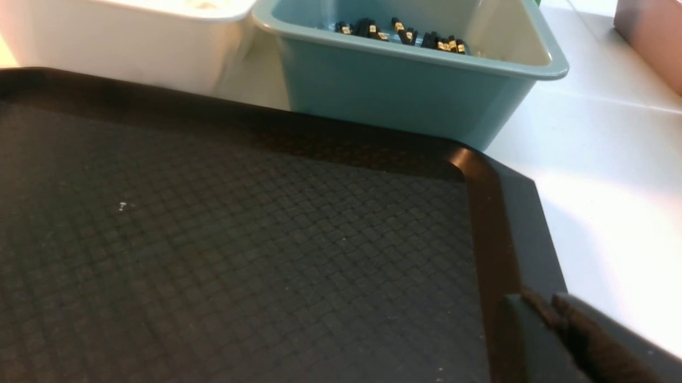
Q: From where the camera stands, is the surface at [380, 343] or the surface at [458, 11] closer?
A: the surface at [380, 343]
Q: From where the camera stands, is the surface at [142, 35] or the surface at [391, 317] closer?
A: the surface at [391, 317]
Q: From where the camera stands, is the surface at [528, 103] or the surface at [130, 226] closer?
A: the surface at [130, 226]
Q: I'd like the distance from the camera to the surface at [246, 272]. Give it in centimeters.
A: approximately 28.7 cm
